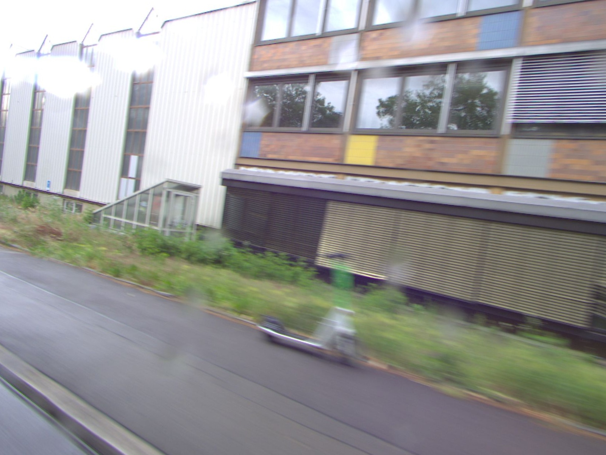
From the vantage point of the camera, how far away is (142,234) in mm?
11431

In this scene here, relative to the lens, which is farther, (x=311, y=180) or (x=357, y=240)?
(x=311, y=180)

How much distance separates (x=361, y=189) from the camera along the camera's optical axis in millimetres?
11437

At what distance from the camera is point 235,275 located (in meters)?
8.42

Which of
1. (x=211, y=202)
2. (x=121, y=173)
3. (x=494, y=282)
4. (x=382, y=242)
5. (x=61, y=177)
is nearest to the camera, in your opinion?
(x=494, y=282)

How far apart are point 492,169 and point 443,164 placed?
1.34 meters

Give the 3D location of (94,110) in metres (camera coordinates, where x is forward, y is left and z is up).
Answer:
(22.21, 11.81, 6.39)

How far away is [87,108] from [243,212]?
1457 centimetres

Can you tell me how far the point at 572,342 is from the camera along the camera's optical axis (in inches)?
342

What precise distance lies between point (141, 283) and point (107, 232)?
740 cm

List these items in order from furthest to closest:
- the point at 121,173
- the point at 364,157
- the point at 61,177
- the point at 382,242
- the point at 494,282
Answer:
the point at 61,177
the point at 121,173
the point at 364,157
the point at 382,242
the point at 494,282

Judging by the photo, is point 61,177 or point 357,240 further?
point 61,177

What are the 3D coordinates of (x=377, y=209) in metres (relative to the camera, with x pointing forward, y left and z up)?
(11.24, -2.27, 0.52)

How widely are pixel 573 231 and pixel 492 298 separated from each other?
2.39 metres

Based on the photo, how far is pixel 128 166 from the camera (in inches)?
795

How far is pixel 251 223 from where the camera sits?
54.2 ft

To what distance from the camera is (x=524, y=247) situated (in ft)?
29.2

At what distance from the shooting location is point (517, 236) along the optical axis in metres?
9.03

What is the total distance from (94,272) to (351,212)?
710 centimetres

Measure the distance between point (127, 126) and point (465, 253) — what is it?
18.1 meters

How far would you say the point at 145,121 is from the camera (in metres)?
19.4

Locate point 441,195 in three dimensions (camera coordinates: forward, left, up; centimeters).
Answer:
(1005, -382, 86)

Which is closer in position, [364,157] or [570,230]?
[570,230]
